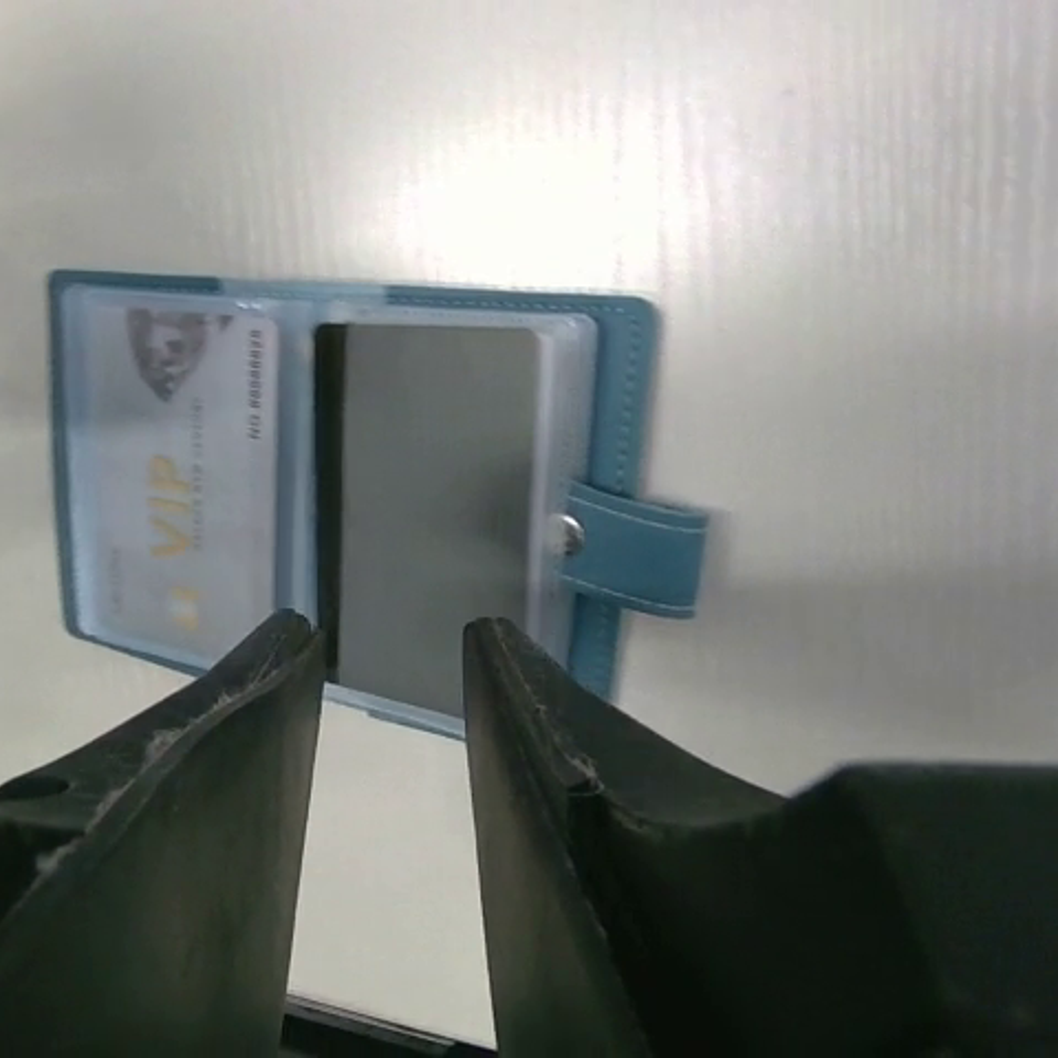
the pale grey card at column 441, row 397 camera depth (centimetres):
18
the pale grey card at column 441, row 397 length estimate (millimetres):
84
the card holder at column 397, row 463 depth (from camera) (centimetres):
19
